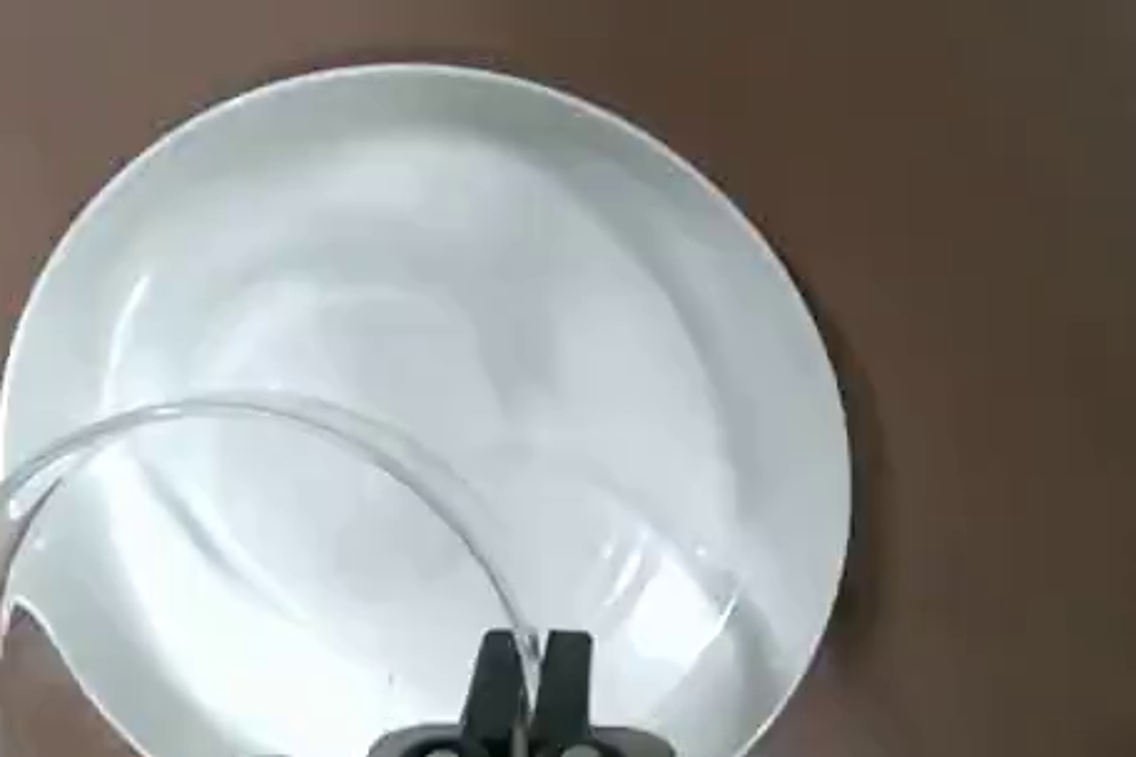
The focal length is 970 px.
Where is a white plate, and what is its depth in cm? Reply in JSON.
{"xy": [457, 255], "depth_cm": 21.0}
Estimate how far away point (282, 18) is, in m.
0.207
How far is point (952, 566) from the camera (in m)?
0.229
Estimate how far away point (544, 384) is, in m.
0.217
